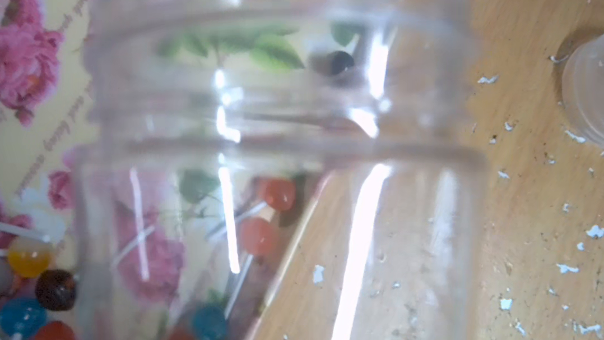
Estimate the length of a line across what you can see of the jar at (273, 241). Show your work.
Actual size ≈ 17.7 cm
Endpoints: (79, 243), (479, 239)
Size in pixels = √((479 − 79)² + (243 − 239)²) = 400 px
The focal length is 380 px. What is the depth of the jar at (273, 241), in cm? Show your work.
Depth = focal length × actual size ÷ size in pixels = 380 × 17.7 ÷ 400 = 16.8 cm
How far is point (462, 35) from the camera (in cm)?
18.5
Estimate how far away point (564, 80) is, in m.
0.193
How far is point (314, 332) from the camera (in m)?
0.161
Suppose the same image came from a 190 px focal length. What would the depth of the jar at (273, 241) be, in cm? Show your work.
Depth = focal length × actual size ÷ size in pixels = 190 × 17.7 ÷ 400 = 8.4 cm
